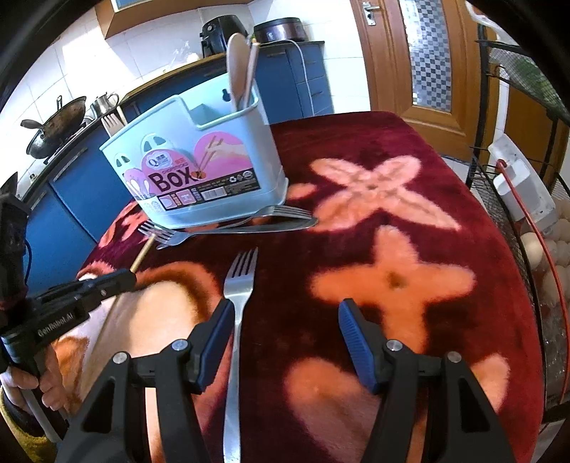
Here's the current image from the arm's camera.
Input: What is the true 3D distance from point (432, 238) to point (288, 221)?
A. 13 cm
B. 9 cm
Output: A.
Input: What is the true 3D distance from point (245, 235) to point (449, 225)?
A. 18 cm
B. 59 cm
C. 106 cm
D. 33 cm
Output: A.
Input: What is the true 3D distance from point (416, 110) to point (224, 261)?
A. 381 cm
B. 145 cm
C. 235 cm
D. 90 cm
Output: B.
